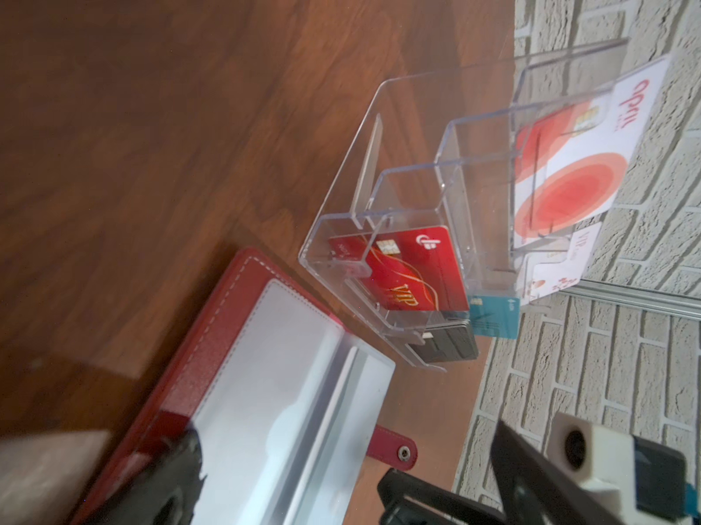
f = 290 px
[INFO] the point at (12, 443) observed depth (cm): 6.2
[INFO] the point at (72, 55) depth value (cm): 6.3
[INFO] larger camera distance the point at (609, 36) or the point at (631, 90): point at (609, 36)
